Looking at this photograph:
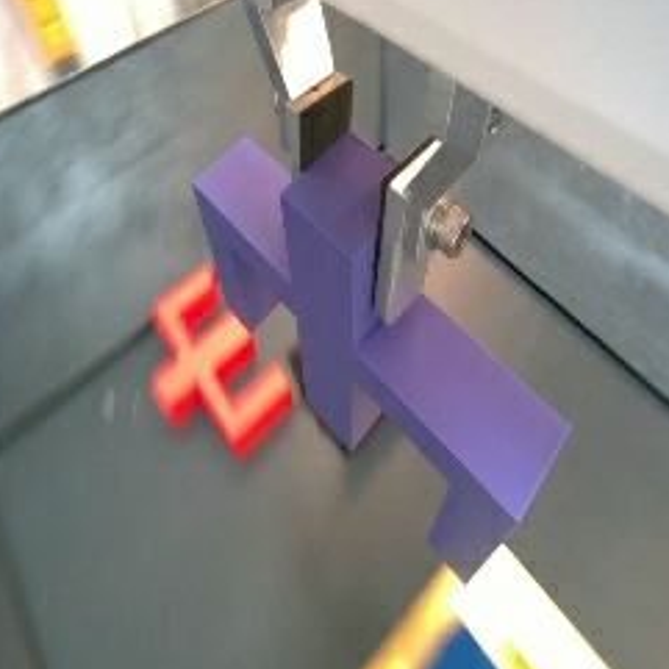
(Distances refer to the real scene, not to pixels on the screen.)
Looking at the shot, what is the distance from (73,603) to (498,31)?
42.9cm

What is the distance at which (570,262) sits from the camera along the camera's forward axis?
47.5cm

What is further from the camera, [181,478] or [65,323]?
[65,323]

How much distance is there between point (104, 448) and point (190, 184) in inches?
9.22

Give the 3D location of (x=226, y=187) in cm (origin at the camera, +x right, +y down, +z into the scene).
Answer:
(-4.9, -5.0, 19.7)

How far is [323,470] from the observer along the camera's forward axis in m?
0.405

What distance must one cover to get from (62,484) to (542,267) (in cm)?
52.5

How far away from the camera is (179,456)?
413 mm

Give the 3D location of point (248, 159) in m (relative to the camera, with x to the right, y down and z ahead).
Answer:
(-0.040, -0.062, 0.204)

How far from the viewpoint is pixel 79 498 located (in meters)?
0.396

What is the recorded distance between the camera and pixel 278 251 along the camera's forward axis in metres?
0.180

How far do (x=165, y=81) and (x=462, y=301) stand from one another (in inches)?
14.98

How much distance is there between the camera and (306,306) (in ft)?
0.553

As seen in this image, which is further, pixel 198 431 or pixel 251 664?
pixel 198 431

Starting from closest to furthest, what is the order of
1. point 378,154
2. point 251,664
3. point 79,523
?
1. point 378,154
2. point 251,664
3. point 79,523

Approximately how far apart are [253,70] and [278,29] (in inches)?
17.44

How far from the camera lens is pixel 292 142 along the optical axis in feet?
0.476

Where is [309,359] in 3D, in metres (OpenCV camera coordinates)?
(-0.011, 0.009, 0.198)

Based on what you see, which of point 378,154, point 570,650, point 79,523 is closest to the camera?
point 378,154

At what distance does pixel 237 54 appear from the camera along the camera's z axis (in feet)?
1.696

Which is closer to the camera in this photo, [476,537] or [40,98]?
[476,537]

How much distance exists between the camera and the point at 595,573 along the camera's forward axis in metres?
0.358

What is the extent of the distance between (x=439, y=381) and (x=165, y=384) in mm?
332
